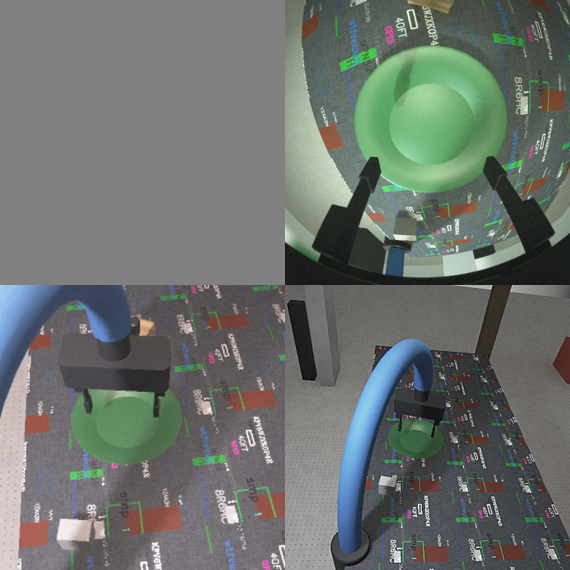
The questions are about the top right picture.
State the distance between the gripper fingertips and the block at pixel (x=405, y=229). [m] Round it. Number only.
Answer:
0.19
